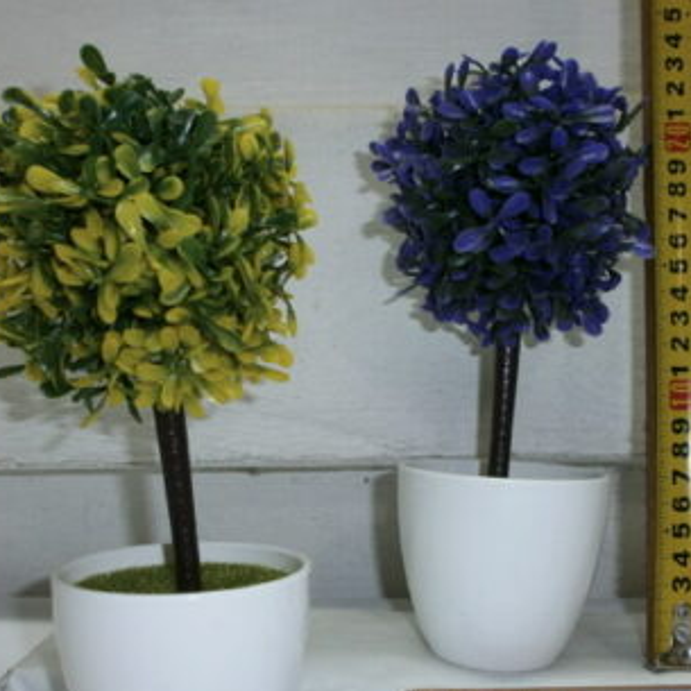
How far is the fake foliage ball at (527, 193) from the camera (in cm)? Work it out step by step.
Opposite edges: (509, 48), (511, 343)
Actual size: about 10.8 cm
Size in the image = sqrt((511 - 509)^2 + (343 - 48)^2) = 295 px
Focal length: about 880 px
Distance from the camera = focal length * actual size / size in the image = 880 * 10.8 / 295 = 32.2 cm
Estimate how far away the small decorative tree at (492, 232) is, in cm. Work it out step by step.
Opposite edges: (407, 89), (506, 475)
Actual size: about 14.7 cm
Size in the image = sqrt((506 - 407)^2 + (475 - 89)^2) = 398 px
Distance from the camera = focal length * actual size / size in the image = 880 * 14.7 / 398 = 32.5 cm
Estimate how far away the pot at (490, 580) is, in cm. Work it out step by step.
Opposite edges: (397, 516), (608, 516)
Actual size: about 7.9 cm
Size in the image = 608 - 397 = 211 px
Distance from the camera = focal length * actual size / size in the image = 880 * 7.9 / 211 = 32.9 cm
